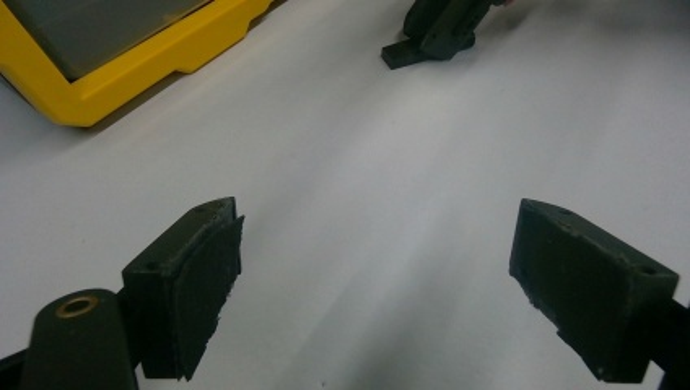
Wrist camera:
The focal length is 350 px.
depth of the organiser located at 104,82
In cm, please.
18.8 centimetres.
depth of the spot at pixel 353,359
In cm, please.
13.5 centimetres.
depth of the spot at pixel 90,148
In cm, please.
19.7 centimetres.
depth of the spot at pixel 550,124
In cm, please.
20.1 centimetres.
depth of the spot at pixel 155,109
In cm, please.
21.2 centimetres.
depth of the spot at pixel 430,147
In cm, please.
19.3 centimetres.
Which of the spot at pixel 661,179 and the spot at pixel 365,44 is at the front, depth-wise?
The spot at pixel 661,179.
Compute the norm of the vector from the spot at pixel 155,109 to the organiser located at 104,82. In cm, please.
3.0 centimetres.
